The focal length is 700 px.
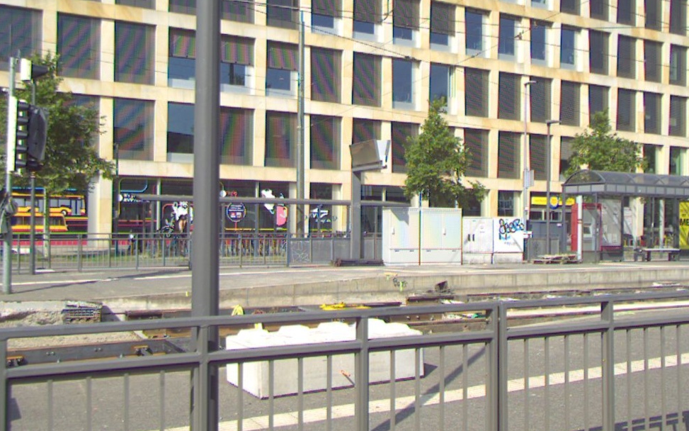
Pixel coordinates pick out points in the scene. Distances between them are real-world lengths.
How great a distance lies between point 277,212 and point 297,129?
21.7 ft

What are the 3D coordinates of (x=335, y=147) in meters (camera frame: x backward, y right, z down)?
(-40.44, -0.53, -3.80)

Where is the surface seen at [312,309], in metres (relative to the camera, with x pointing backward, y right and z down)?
(-12.69, -0.59, 1.64)

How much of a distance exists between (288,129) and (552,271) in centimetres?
2345

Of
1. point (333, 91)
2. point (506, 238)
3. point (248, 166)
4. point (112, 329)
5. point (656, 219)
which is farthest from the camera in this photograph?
point (333, 91)

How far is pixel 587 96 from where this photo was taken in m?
50.2

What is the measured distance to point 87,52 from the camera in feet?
111

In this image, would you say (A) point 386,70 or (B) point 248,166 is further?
(A) point 386,70

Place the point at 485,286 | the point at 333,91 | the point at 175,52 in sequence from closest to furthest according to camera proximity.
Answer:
the point at 175,52 → the point at 485,286 → the point at 333,91

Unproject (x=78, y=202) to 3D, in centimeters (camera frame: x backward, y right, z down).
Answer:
(-3362, -1305, -63)

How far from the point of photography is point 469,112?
45.2 metres

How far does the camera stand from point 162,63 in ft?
116

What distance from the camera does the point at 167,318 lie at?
11.0 meters

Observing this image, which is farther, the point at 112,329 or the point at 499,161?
the point at 499,161

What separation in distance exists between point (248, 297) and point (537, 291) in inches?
270

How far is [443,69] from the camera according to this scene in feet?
145

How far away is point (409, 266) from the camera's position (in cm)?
1827

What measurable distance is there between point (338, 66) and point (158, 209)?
1315 centimetres

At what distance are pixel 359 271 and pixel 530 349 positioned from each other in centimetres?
922

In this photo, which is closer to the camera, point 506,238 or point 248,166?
point 506,238

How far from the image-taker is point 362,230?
829 inches

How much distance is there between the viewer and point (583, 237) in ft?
78.0

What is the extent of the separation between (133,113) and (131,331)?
990 inches
